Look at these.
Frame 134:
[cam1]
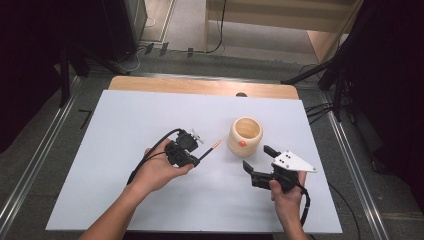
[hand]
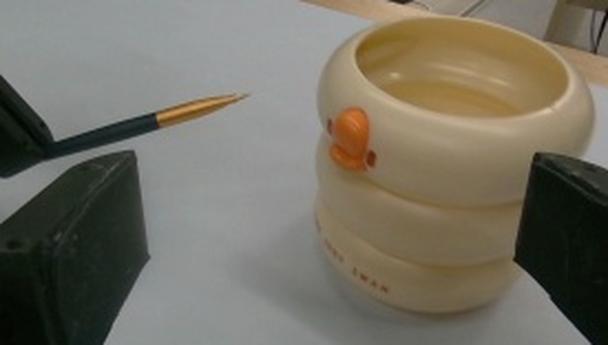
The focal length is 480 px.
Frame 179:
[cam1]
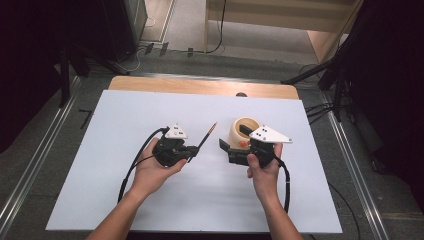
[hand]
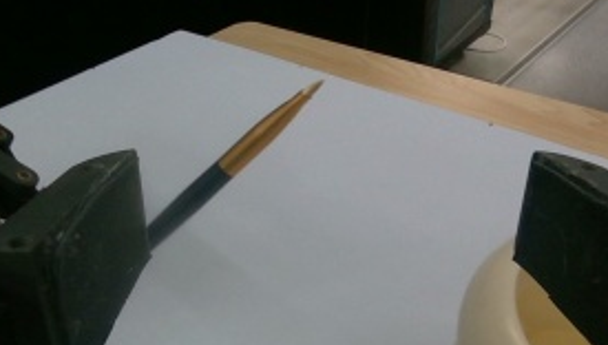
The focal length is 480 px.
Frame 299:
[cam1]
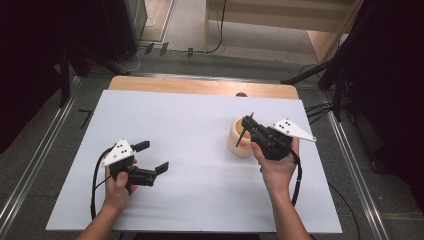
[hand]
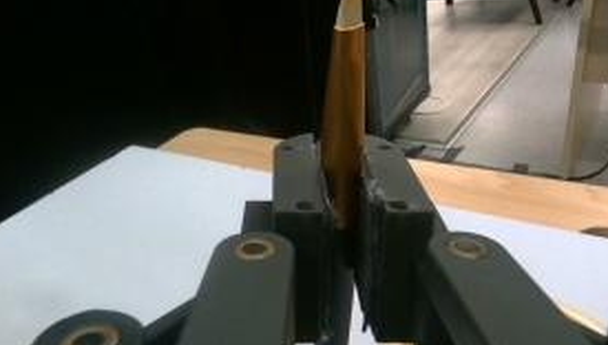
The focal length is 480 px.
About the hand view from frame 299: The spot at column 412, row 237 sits 0.083 m from the camera.
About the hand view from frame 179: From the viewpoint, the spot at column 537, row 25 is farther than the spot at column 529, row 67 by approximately 0.295 m.
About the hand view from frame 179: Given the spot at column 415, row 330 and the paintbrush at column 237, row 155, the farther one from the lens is the spot at column 415, row 330.
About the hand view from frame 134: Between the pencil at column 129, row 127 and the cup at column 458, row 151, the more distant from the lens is the pencil.
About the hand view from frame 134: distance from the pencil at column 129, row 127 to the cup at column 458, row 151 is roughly 0.133 m
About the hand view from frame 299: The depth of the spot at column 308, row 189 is 0.092 m.
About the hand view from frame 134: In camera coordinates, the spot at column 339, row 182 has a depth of 0.188 m.
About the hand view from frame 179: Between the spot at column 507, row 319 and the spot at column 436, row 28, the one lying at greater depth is the spot at column 436, row 28.
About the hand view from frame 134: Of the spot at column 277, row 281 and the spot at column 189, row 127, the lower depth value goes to the spot at column 277, row 281.
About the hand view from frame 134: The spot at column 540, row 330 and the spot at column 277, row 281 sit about 0.117 m from each other.
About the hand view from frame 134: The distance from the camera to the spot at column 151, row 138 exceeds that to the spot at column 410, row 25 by 0.099 m.
